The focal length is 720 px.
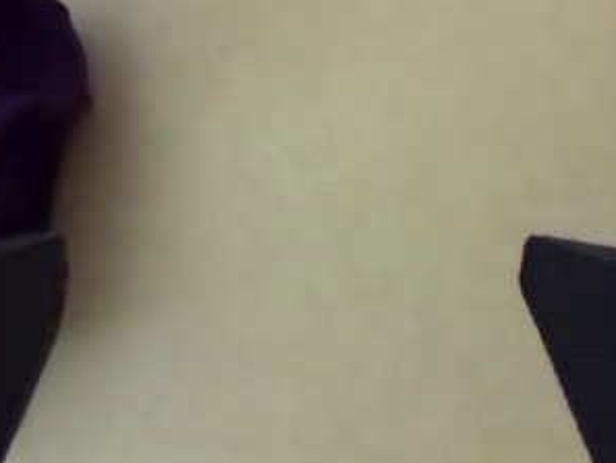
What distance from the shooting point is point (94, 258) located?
29.7cm

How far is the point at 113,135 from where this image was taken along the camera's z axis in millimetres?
311

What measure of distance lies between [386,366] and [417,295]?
28mm

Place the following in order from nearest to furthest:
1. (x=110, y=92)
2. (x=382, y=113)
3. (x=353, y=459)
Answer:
(x=353, y=459), (x=382, y=113), (x=110, y=92)

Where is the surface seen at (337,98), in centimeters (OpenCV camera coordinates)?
(1.2, -5.3, 28.4)

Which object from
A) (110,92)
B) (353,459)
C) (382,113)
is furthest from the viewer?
(110,92)

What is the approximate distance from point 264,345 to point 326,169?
0.073 m

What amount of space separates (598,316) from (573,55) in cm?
20.1

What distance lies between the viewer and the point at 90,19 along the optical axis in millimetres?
334

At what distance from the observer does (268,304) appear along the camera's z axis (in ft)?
0.889

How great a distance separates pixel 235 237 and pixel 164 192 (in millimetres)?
39

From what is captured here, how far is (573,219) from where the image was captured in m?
0.246

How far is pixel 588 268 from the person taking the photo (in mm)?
89

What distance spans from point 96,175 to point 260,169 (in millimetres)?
78

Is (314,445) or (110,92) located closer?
(314,445)

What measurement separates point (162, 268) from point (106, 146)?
0.065 metres

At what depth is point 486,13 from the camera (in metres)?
0.275

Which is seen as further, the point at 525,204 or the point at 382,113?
the point at 382,113

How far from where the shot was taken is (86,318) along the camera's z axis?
0.291 meters

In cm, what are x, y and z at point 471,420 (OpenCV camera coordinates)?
(5.6, 6.8, 23.9)

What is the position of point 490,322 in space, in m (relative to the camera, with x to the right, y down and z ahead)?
(0.064, 0.034, 0.246)

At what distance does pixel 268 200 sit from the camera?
28.2 cm

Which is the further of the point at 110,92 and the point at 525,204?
the point at 110,92
